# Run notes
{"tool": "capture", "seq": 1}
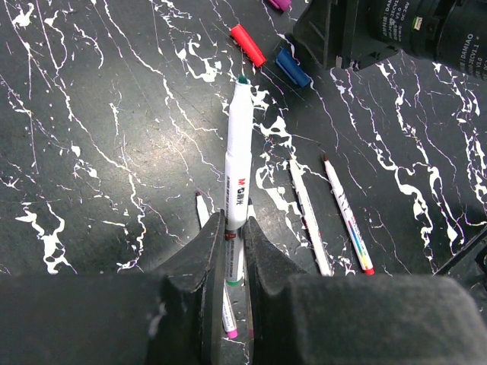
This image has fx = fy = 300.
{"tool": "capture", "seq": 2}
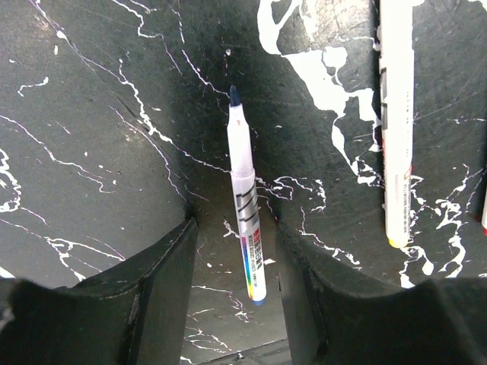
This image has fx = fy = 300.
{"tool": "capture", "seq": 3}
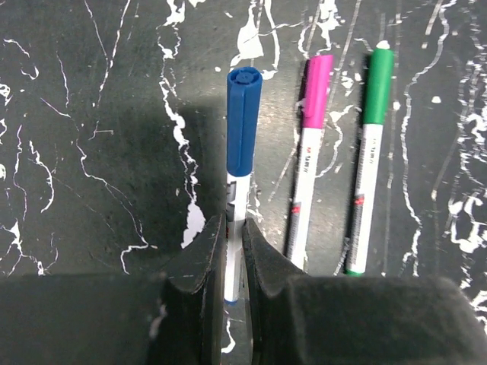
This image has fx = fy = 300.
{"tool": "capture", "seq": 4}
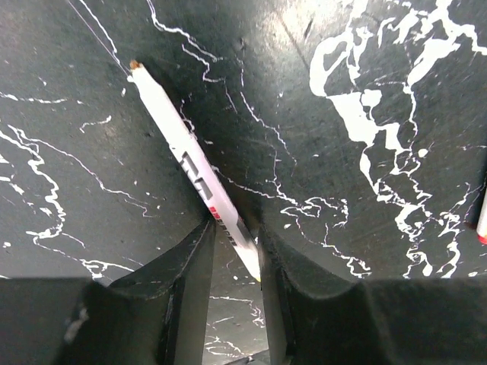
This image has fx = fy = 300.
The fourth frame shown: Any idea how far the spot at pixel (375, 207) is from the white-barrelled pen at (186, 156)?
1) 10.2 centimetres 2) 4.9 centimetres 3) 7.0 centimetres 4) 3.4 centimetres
1) 10.2 centimetres
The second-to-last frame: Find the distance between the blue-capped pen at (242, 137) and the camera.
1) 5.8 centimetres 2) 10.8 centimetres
2) 10.8 centimetres
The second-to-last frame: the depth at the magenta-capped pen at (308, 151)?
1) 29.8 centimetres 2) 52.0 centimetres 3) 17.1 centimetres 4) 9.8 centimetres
3) 17.1 centimetres
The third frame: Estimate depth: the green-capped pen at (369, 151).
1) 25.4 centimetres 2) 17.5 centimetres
2) 17.5 centimetres
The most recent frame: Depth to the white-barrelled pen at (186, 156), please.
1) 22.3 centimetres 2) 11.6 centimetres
2) 11.6 centimetres
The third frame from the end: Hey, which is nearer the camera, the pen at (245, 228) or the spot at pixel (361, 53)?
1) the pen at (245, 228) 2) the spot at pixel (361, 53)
2) the spot at pixel (361, 53)
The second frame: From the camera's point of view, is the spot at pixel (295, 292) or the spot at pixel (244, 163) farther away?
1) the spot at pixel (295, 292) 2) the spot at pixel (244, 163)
2) the spot at pixel (244, 163)
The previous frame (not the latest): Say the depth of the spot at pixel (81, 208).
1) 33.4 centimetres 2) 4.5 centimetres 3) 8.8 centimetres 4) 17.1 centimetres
4) 17.1 centimetres
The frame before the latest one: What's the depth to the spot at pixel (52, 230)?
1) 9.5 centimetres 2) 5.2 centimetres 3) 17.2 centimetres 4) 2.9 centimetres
3) 17.2 centimetres
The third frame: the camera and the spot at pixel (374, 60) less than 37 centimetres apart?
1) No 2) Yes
2) Yes
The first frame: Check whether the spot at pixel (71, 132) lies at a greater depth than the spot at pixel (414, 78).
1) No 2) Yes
1) No
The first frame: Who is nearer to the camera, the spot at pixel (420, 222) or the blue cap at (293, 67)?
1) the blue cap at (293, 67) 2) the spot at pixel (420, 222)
1) the blue cap at (293, 67)
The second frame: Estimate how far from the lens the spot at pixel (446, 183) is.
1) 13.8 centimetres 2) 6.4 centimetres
1) 13.8 centimetres
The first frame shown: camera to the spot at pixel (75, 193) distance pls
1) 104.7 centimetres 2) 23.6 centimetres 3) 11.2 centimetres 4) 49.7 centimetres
2) 23.6 centimetres
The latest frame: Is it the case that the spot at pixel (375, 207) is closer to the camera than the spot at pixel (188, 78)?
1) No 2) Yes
1) No
